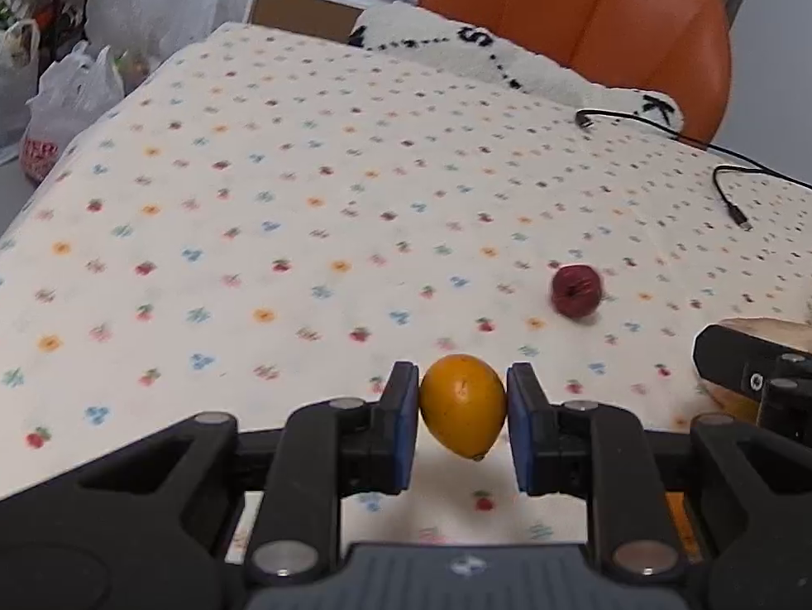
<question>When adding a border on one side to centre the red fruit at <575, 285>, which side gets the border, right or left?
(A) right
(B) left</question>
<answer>(A) right</answer>
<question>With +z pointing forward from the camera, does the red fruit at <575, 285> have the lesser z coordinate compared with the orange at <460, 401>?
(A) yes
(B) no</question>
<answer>(B) no</answer>
